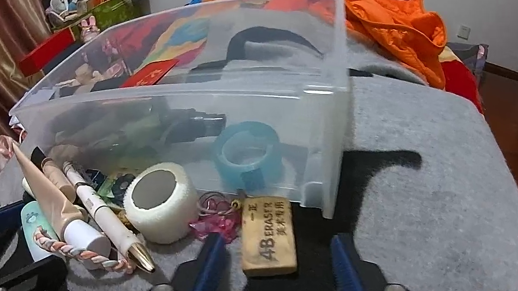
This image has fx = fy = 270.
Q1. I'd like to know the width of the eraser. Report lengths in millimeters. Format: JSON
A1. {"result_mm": 25}

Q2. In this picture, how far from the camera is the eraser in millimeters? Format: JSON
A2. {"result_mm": 120}

